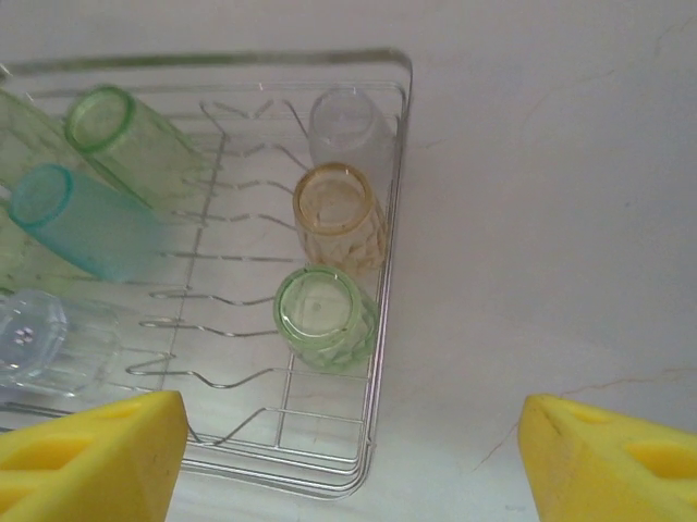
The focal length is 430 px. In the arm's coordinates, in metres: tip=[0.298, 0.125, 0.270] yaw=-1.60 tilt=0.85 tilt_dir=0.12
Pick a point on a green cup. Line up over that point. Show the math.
Green cup: at (321, 314)
Where the gripper would land: (405, 422)
Offset right in the picture ≈ -0.044 m
Offset up in the picture ≈ 0.062 m
Picture right, in the arm's axes = (cos(yaw), sin(yaw)) = (cos(-1.60), sin(-1.60)) = (-0.029, -1.000)
Picture up, in the arm's axes = (-sin(yaw), cos(yaw)) = (1.000, -0.029)
Move = offset right * picture right + offset up * picture up = -0.044 * (-0.029, -1.000) + 0.062 * (1.000, -0.029) = (0.063, 0.042) m
New position = tip + move = (0.298, 0.125) + (0.063, 0.042) = (0.361, 0.167) m
Length of the move = sqrt(0.063^2 + 0.042^2) = 0.076 m
Lined up before the move (within 0.02 m)? 0.076 >= 0.02, so no
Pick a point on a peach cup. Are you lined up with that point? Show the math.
Peach cup: at (338, 212)
Where the gripper would land: (405, 422)
Offset right in the picture ≈ -0.035 m
Offset up in the picture ≈ 0.132 m
Picture right, in the arm's axes = (cos(yaw), sin(yaw)) = (cos(-1.60), sin(-1.60)) = (-0.029, -1.000)
Picture up, in the arm's axes = (-sin(yaw), cos(yaw)) = (1.000, -0.029)
Move = offset right * picture right + offset up * picture up = -0.035 * (-0.029, -1.000) + 0.132 * (1.000, -0.029) = (0.133, 0.031) m
New position = tip + move = (0.298, 0.125) + (0.133, 0.031) = (0.431, 0.156) m
Length of the move = sqrt(0.133^2 + 0.031^2) = 0.137 m
Lined up (within 0.02 m)? 0.137 >= 0.02, so no
